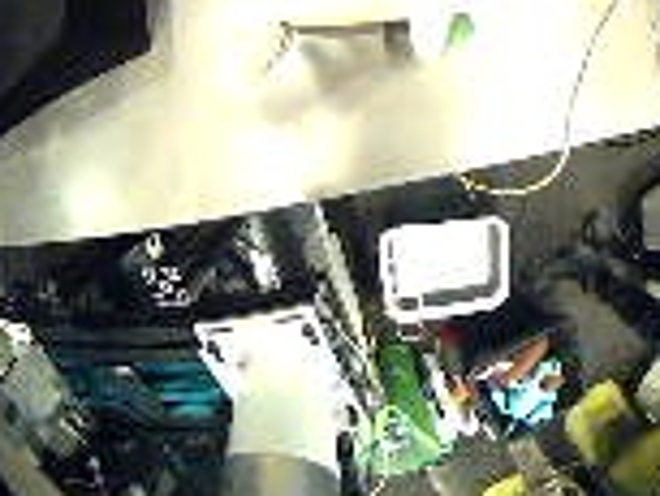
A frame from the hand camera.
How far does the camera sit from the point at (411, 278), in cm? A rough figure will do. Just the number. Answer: 106
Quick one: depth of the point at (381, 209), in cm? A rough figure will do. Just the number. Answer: 109
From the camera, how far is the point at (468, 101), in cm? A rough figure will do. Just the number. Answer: 30
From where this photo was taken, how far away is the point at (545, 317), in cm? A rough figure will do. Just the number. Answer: 98
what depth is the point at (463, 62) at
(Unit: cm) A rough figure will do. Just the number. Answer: 28
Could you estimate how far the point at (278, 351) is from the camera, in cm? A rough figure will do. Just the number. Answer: 36
